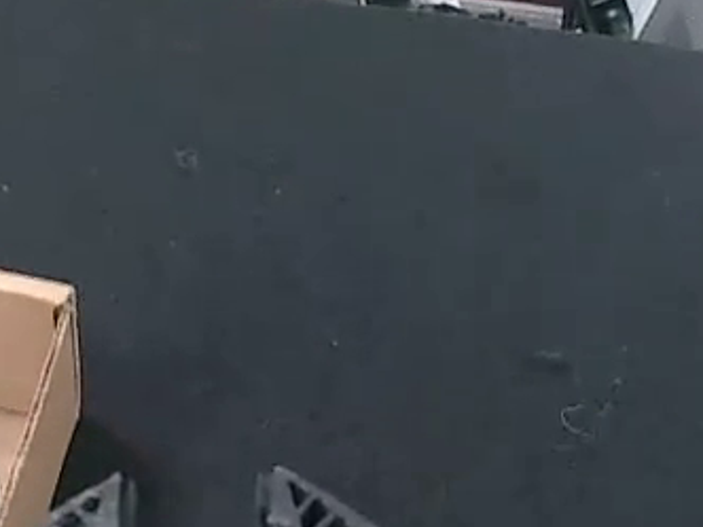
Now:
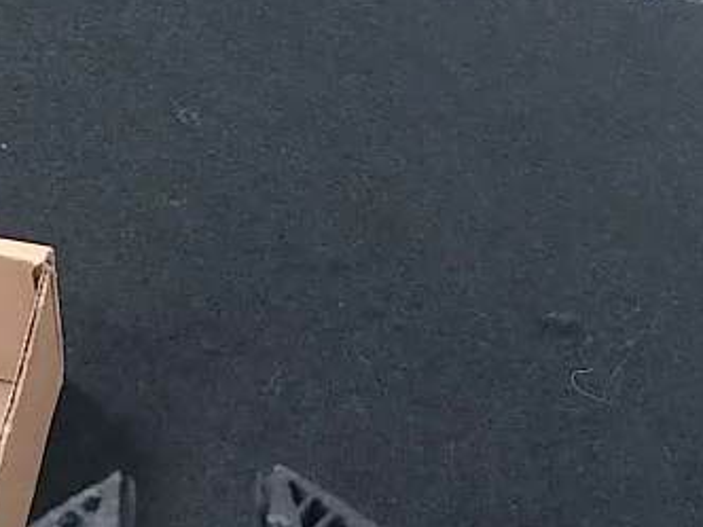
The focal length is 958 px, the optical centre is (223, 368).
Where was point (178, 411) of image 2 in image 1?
[181, 443]
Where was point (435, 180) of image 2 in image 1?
[429, 222]
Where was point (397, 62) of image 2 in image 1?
[392, 108]
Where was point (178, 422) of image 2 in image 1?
[181, 454]
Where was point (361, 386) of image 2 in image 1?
[358, 420]
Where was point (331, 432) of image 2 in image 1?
[330, 465]
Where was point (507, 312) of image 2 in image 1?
[500, 349]
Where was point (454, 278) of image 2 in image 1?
[448, 316]
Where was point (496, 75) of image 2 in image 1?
[488, 121]
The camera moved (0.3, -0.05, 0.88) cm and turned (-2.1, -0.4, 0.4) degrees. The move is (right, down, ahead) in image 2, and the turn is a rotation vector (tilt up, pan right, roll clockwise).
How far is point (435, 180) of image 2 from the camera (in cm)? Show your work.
Match in image 1: (429, 222)
Lens distortion: small
Corrected for the turn = (429, 222) rotated by (2.1, 0.4, -0.4) degrees = (436, 184)
Shift in y = 184 - 180 = 4 px, too small to triangulate
Depth by eye ≈ 35.6 cm
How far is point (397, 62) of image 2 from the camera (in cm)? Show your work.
Match in image 1: (392, 108)
Lens distortion: small
Corrected for the turn = (392, 108) rotated by (2.1, 0.4, -0.4) degrees = (399, 68)
Shift in y = 68 - 62 = 6 px, too small to triangulate
Depth by eye ≈ 39.6 cm
